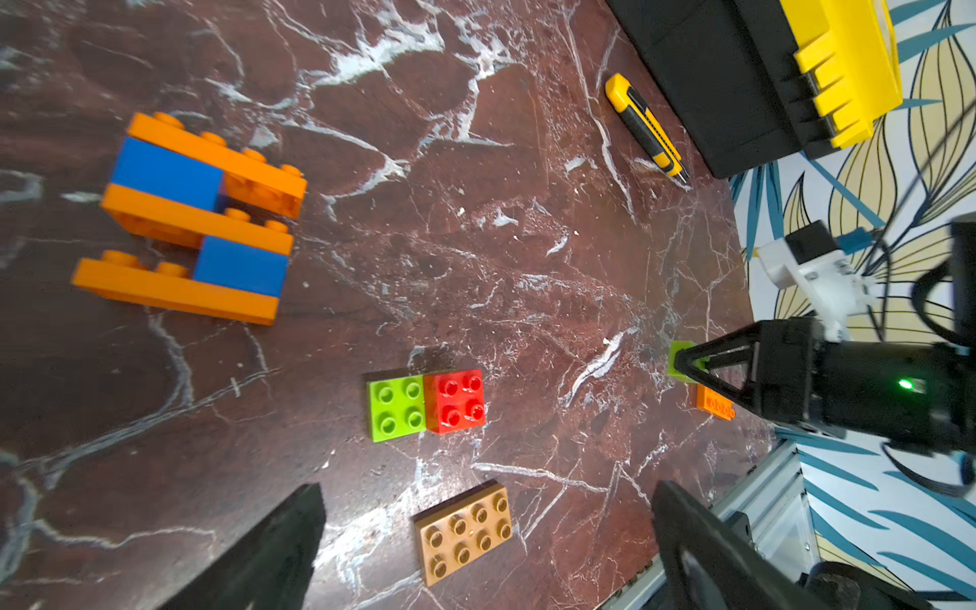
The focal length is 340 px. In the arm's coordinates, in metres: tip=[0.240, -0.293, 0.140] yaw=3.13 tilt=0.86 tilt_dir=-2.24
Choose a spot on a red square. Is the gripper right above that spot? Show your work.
Red square: at (455, 402)
Where the gripper would land: (358, 430)
Error right in the picture ~ 0.048 m
Error up in the picture ~ 0.015 m
Picture right, in the arm's axes = (cos(yaw), sin(yaw)) = (cos(3.13), sin(3.13)) = (-1.000, 0.012)
Picture up, in the arm's axes = (-sin(yaw), cos(yaw)) = (-0.012, -1.000)
Move = error right * picture right + error up * picture up = 0.048 * (-1.000, 0.012) + 0.015 * (-0.012, -1.000) = (-0.048, -0.014) m
Target = tip + move = (0.240, -0.293) + (-0.048, -0.014) = (0.192, -0.307) m
Length of the move = sqrt((-0.048)**2 + (-0.014)**2) = 0.050 m
Lined up (within 0.02 m)? 0.050 >= 0.02, so no
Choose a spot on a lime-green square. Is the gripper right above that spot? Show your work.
Lime-green square: at (397, 410)
Where the gripper would land: (358, 430)
Error right in the picture ~ 0.019 m
Error up in the picture ~ 0.010 m
Picture right, in the arm's axes = (cos(yaw), sin(yaw)) = (cos(3.13), sin(3.13)) = (-1.000, 0.012)
Picture up, in the arm's axes = (-sin(yaw), cos(yaw)) = (-0.012, -1.000)
Move = error right * picture right + error up * picture up = 0.019 * (-1.000, 0.012) + 0.010 * (-0.012, -1.000) = (-0.019, -0.010) m
Target = tip + move = (0.240, -0.293) + (-0.019, -0.010) = (0.221, -0.303) m
Length of the move = sqrt((-0.019)**2 + (-0.010)**2) = 0.021 m
Lined up (within 0.02 m)? 0.021 >= 0.02, so no
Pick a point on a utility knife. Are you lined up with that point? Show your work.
Utility knife: at (648, 126)
Where the gripper would land: (358, 430)
Error right in the picture ~ 0.295 m
Error up in the picture ~ 0.287 m
Picture right, in the arm's axes = (cos(yaw), sin(yaw)) = (cos(3.13), sin(3.13)) = (-1.000, 0.012)
Picture up, in the arm's axes = (-sin(yaw), cos(yaw)) = (-0.012, -1.000)
Move = error right * picture right + error up * picture up = 0.295 * (-1.000, 0.012) + 0.287 * (-0.012, -1.000) = (-0.298, -0.283) m
Target = tip + move = (0.240, -0.293) + (-0.298, -0.283) = (-0.058, -0.576) m
Length of the move = sqrt((-0.298)**2 + (-0.283)**2) = 0.411 m
Lined up (within 0.02 m)? 0.411 >= 0.02, so no
